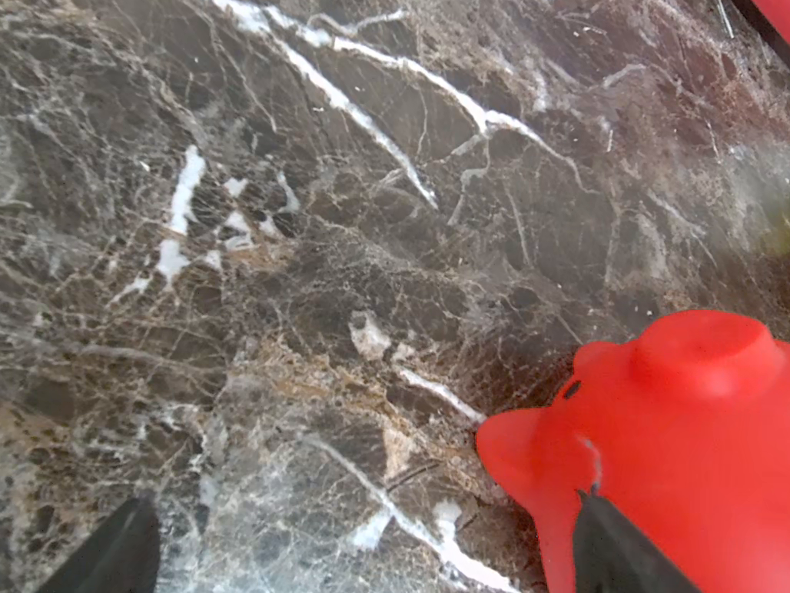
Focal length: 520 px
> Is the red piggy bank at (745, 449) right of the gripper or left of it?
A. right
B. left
A
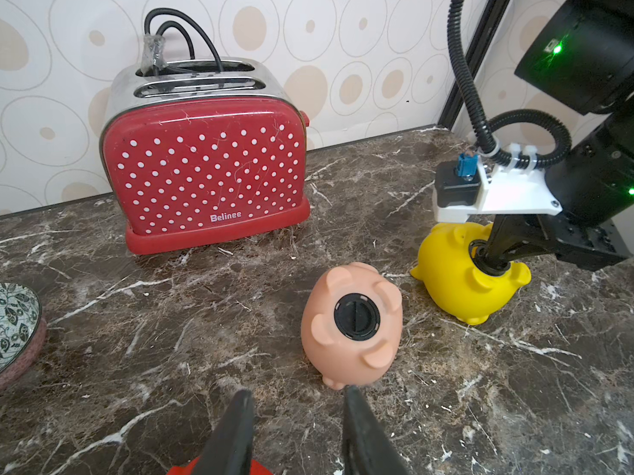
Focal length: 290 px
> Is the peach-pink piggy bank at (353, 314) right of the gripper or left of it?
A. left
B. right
B
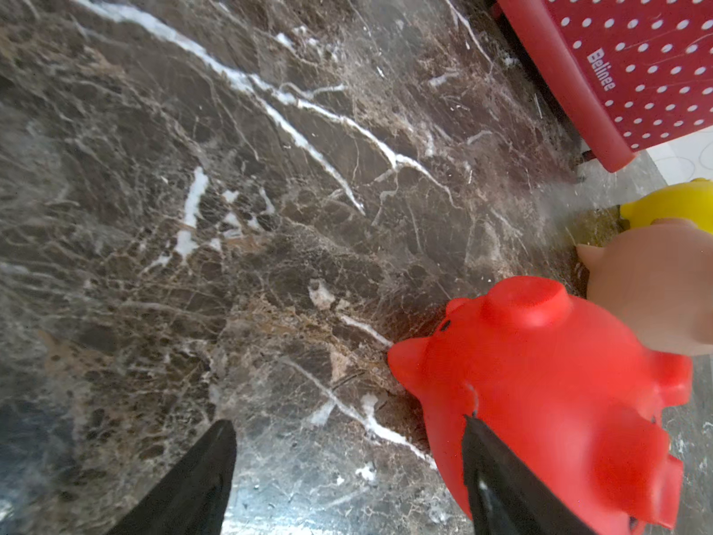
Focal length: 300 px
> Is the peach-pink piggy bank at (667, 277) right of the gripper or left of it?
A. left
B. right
B
